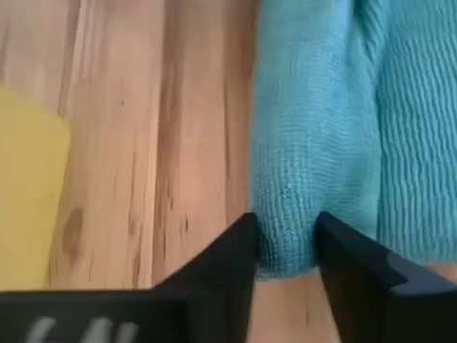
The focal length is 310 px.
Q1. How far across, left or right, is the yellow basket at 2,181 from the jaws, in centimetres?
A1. 15.4 centimeters left

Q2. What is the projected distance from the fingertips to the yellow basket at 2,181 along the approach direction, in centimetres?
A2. 6.1 centimeters

